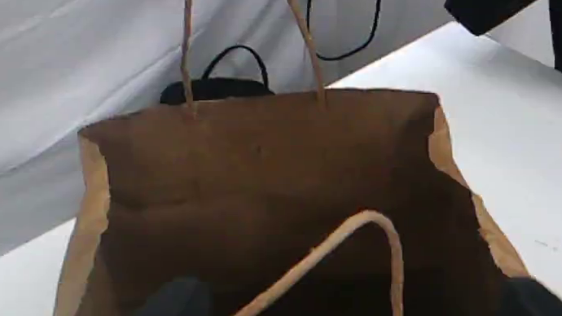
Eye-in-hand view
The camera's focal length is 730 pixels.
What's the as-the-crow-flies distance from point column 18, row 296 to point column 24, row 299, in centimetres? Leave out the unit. 0.6
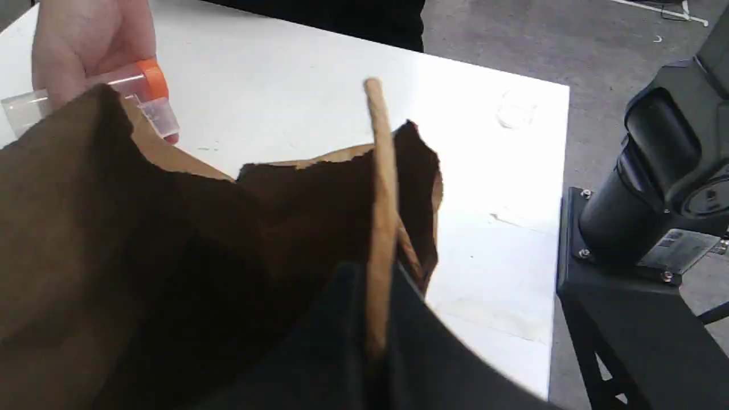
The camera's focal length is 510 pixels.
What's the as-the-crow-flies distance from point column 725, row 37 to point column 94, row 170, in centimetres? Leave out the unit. 36.0
